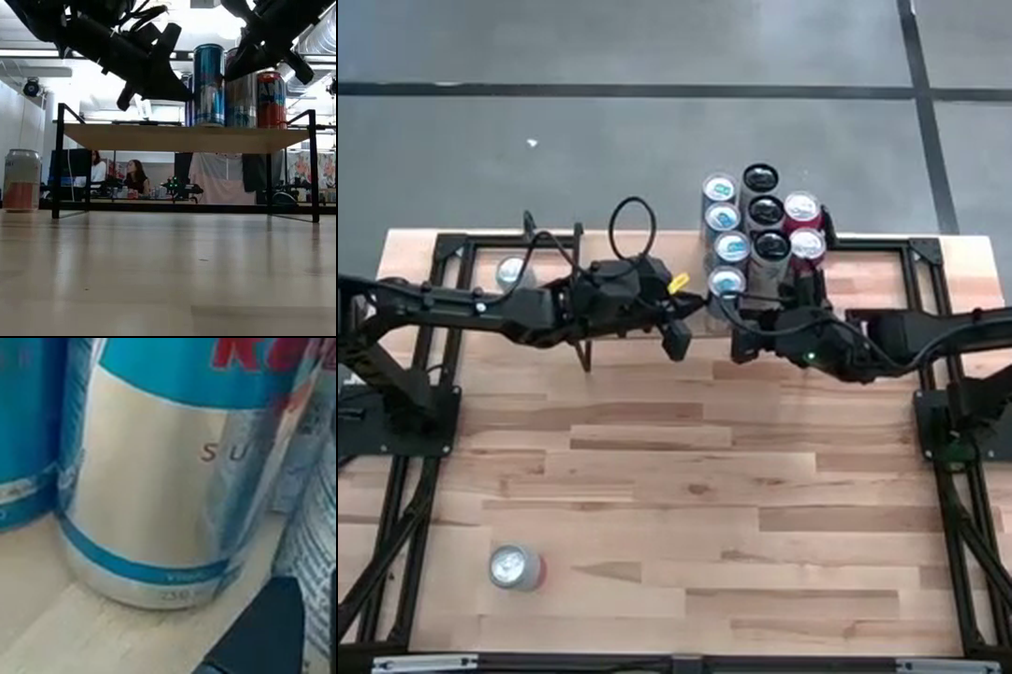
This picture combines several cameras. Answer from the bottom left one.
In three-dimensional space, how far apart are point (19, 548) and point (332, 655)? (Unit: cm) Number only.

10.2

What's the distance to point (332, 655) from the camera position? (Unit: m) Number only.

0.091

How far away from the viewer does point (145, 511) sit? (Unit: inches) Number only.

5.4

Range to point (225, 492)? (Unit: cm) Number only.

13.6

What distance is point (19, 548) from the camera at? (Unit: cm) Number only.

17.5

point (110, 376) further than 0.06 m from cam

yes

